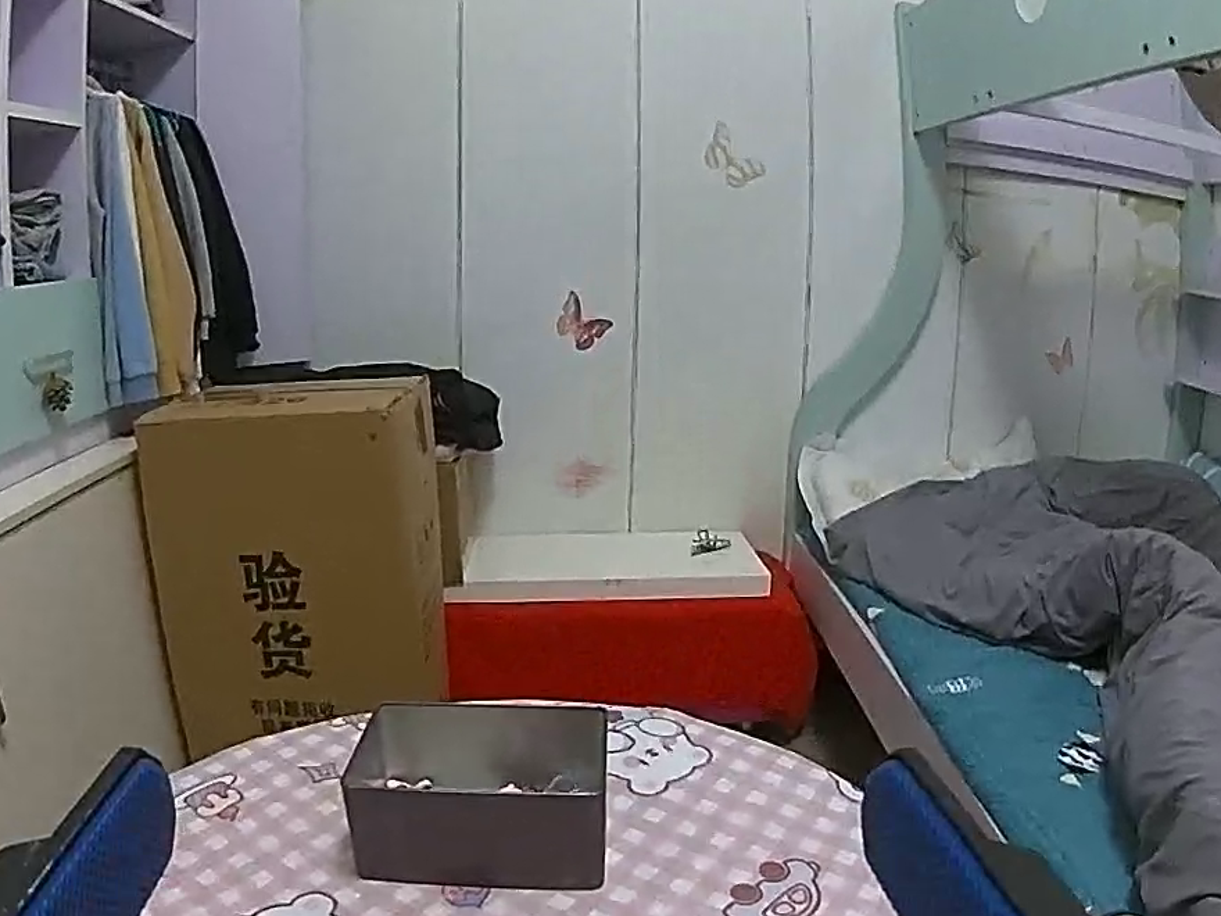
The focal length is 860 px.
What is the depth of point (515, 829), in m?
0.43
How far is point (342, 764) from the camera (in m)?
0.57
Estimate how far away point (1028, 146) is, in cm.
163.1
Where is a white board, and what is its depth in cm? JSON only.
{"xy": [552, 28], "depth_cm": 168.7}
